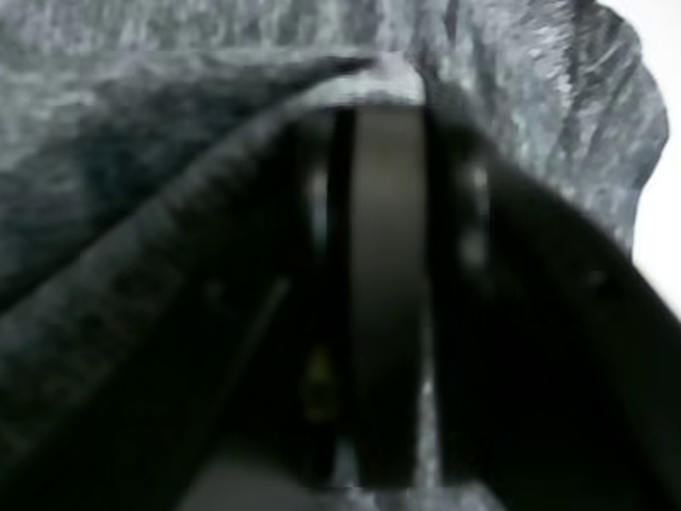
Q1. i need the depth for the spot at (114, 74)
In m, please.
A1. about 0.165 m

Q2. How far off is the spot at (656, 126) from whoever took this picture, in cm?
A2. about 20.0 cm

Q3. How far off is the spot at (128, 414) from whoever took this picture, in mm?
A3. about 72 mm

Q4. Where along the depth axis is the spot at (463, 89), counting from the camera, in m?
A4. about 0.192 m

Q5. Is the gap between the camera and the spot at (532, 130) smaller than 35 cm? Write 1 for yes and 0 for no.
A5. 1

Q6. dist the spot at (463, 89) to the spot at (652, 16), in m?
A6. about 0.057 m

